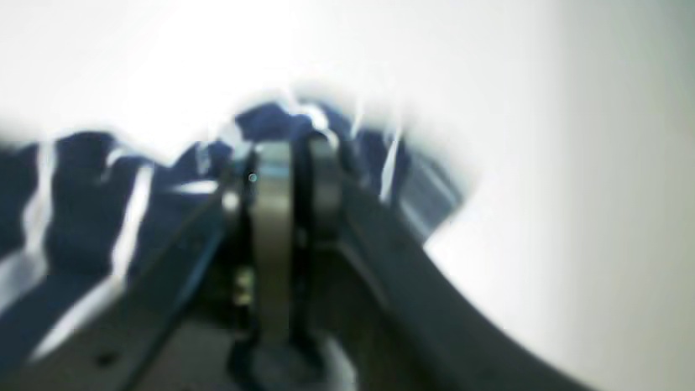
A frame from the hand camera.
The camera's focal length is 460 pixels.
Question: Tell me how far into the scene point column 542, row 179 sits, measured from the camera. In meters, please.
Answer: 0.28 meters

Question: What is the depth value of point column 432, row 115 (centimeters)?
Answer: 28 centimeters

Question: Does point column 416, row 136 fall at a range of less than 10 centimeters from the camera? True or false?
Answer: false

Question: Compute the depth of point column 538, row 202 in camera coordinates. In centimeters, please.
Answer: 27 centimeters

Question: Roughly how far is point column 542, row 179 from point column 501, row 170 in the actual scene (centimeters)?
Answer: 3 centimeters

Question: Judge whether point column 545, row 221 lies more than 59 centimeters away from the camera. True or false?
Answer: false

